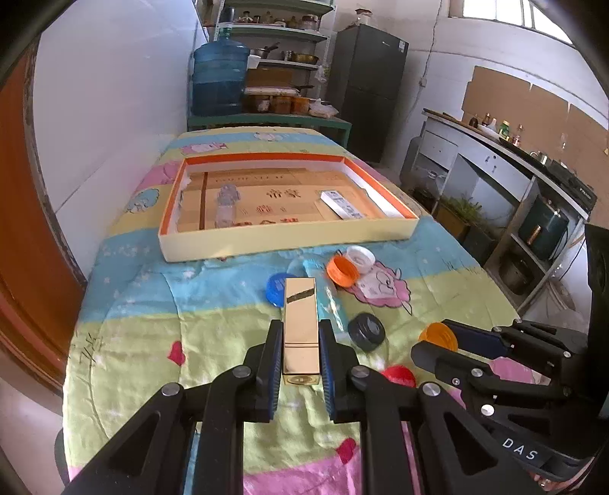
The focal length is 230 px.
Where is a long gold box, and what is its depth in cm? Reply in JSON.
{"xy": [300, 324], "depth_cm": 11.5}
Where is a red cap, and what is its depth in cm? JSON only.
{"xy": [399, 375], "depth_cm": 14.2}
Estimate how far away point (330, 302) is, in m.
0.186
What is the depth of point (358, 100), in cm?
168.3
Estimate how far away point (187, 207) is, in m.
0.265
